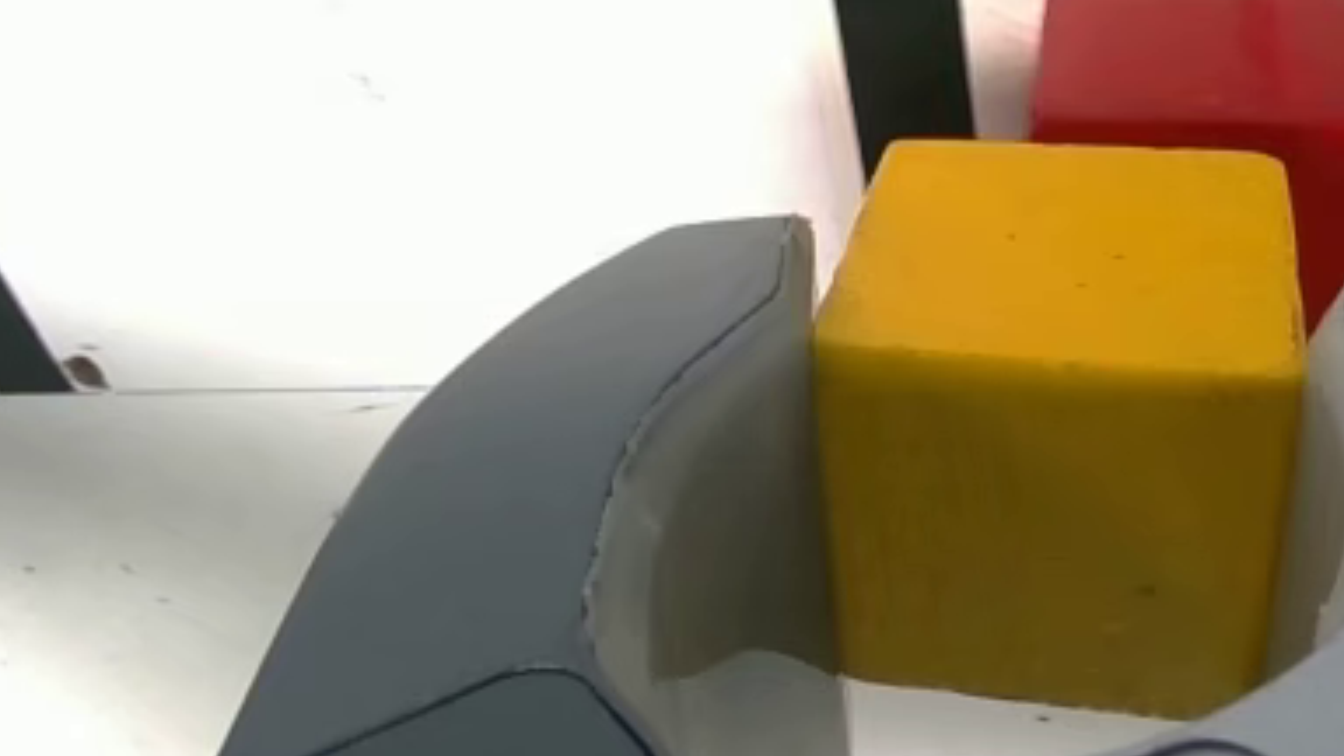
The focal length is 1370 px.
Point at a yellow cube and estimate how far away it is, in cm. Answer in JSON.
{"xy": [1065, 575], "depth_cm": 11.5}
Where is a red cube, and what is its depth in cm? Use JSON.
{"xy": [1258, 68], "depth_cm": 16.0}
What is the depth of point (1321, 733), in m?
0.062
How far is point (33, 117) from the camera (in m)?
0.234
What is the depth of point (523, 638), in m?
0.077
